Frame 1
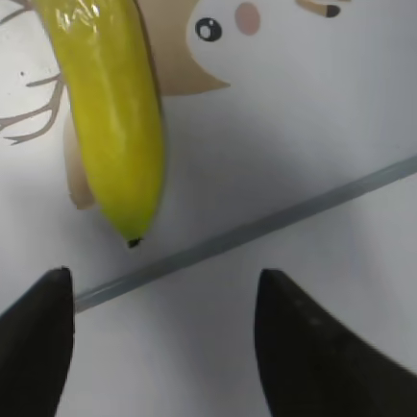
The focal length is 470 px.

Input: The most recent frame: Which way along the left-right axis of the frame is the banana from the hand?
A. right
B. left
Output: B
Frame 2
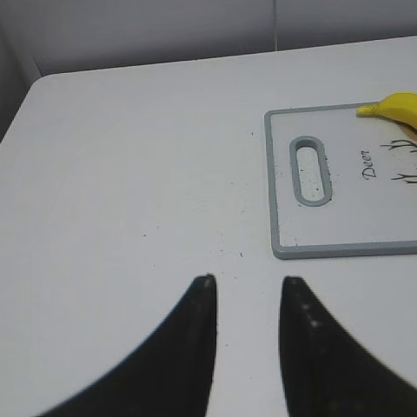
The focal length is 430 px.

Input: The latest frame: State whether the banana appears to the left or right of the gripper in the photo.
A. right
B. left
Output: A
